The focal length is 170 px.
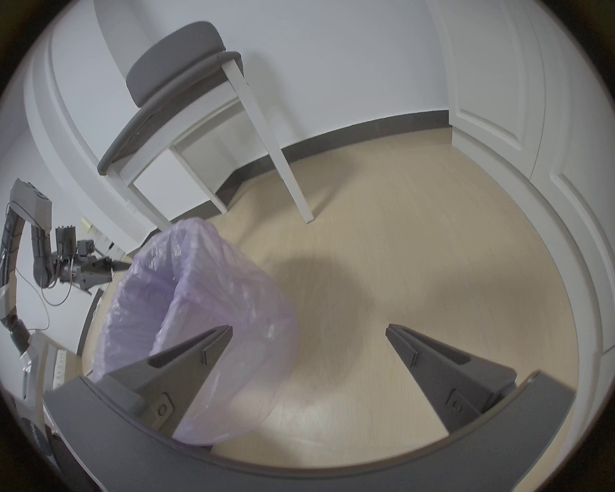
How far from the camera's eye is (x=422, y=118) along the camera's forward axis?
1.821ft

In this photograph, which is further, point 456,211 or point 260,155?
point 260,155

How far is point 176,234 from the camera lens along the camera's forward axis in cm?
18.1

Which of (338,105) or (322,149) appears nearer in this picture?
(338,105)

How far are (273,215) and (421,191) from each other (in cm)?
46.6

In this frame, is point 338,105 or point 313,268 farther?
point 338,105

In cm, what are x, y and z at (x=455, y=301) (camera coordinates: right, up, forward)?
(24.8, -9.2, 21.3)

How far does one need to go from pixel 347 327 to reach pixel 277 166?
1.152 feet

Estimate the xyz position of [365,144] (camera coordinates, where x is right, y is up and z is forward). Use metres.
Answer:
(0.271, 0.469, 0.671)

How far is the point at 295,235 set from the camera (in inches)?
17.95

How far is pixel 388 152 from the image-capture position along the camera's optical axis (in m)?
0.559

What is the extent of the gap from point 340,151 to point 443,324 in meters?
0.769

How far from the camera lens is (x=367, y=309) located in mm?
270

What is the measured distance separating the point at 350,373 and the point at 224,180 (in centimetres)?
93.3

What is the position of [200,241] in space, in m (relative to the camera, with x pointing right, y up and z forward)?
(-0.099, 0.004, 0.137)

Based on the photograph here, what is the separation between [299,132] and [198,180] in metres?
0.511

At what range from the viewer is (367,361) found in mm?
219

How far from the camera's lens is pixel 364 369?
0.213 metres

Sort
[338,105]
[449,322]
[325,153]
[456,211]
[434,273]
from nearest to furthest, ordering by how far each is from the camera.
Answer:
[449,322] < [434,273] < [456,211] < [338,105] < [325,153]

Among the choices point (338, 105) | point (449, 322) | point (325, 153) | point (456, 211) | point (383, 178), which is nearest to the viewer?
point (449, 322)

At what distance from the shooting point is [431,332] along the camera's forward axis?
20.5cm

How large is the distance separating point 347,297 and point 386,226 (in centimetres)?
18.8

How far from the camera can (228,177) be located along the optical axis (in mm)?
816
